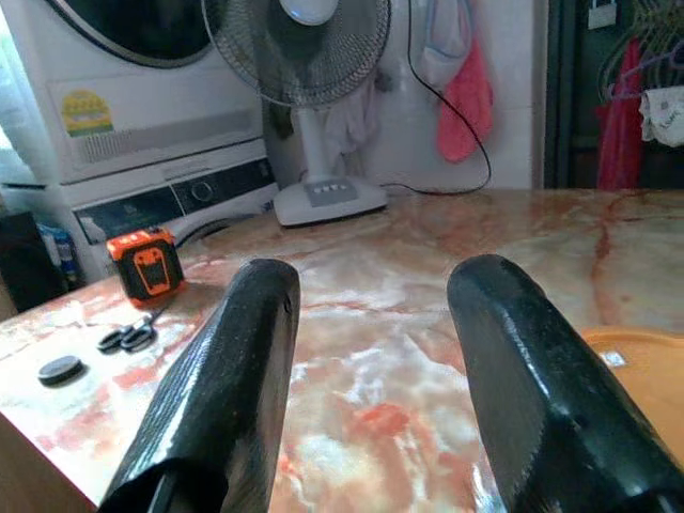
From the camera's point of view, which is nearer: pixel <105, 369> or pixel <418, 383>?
pixel <418, 383>

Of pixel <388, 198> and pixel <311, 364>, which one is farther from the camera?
pixel <388, 198>

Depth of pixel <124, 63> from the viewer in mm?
882

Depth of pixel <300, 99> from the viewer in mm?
812

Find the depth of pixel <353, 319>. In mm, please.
482

